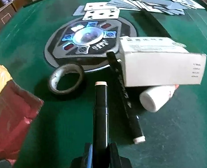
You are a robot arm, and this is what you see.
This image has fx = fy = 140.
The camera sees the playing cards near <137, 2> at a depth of 34 cm.
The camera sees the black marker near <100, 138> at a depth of 11 cm.
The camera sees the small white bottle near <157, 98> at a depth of 15 cm.
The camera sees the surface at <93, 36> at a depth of 27 cm.
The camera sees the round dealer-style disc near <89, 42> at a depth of 26 cm.
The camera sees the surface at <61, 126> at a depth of 17 cm.
